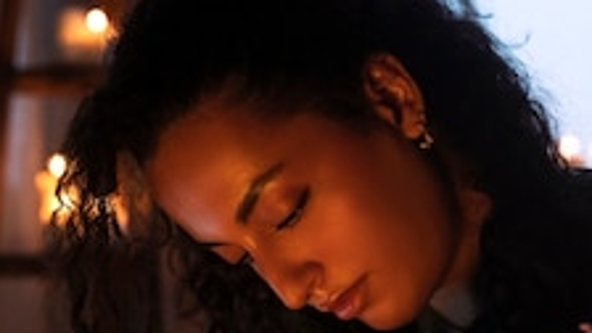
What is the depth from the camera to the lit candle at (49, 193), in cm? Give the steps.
Edges: (49, 156), (51, 222)
Actual size parallel to the image plane: about 12.2 cm
Size in the image = sqrt((51 - 49)^2 + (222 - 156)^2) = 66 px
Focal length: about 1980 px
Distance = focal length * actual size / size in the image = 1980 * 12.2 / 66 = 366.0 cm
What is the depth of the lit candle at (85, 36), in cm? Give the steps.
Edges: (55, 33), (115, 33)
Actual size parallel to the image plane: about 10.8 cm
Size in the image = 115 - 55 = 60 px
Distance = focal length * actual size / size in the image = 1980 * 10.8 / 60 = 356.4 cm
